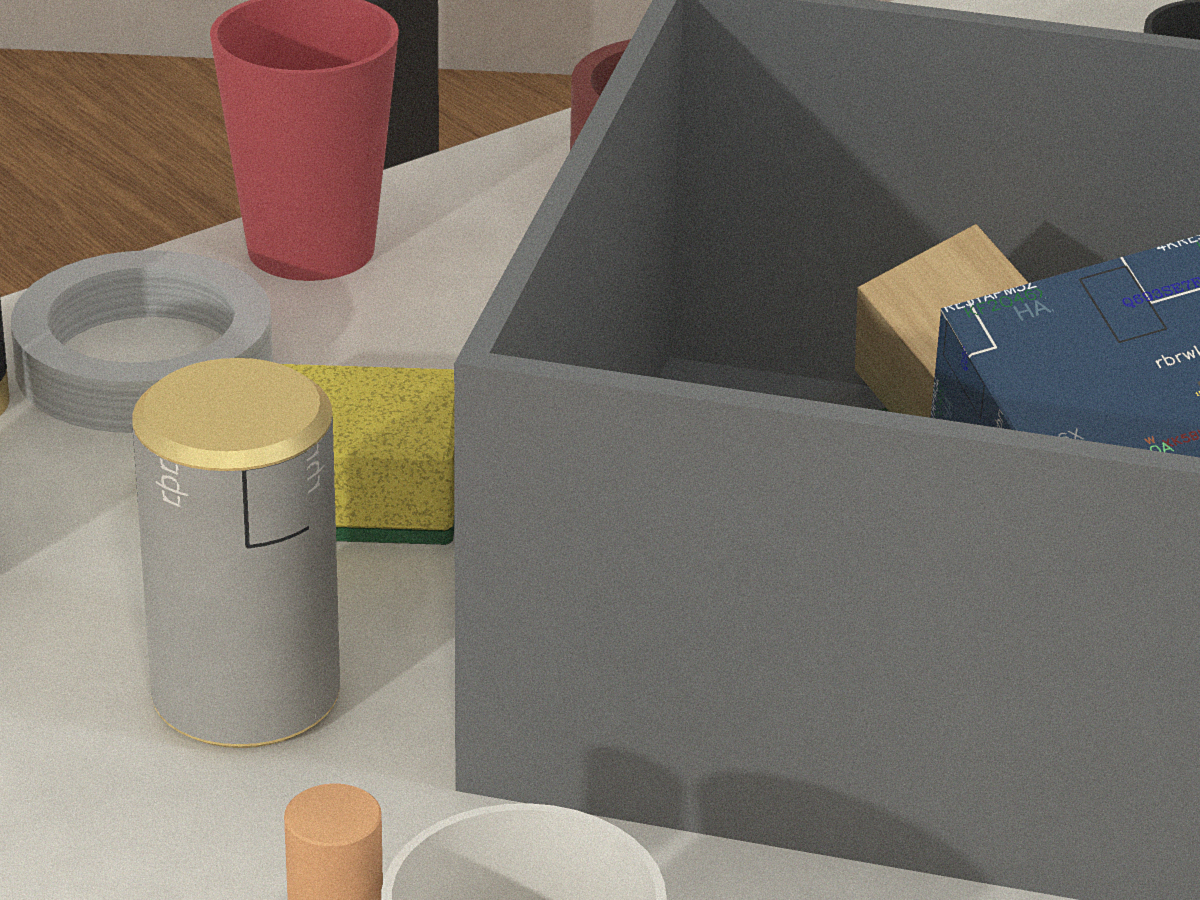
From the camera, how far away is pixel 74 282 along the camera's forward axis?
1.291 m

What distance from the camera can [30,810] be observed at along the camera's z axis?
1.044 metres

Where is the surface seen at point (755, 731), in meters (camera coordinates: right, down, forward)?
(0.051, 0.091, 1.014)

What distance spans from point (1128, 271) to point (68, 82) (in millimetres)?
2679

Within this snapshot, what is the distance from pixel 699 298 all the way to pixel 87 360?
24.8cm

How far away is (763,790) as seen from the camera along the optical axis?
1026mm

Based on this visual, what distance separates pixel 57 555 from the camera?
3.834 ft

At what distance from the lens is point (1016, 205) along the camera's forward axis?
1218 mm

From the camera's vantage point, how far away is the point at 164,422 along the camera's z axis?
102.2cm

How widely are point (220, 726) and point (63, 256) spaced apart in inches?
88.04

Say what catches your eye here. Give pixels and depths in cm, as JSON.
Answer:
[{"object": "cup", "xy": [307, 128], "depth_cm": 129.5}]

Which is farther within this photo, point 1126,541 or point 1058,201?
point 1058,201

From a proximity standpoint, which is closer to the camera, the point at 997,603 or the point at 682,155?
the point at 997,603

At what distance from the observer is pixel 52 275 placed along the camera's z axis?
129.6 centimetres

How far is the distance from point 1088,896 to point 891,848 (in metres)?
0.066

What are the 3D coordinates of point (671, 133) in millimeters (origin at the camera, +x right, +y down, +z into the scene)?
(28, -124, 1223)

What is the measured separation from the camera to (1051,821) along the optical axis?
3.296 feet

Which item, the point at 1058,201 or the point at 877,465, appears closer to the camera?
the point at 877,465
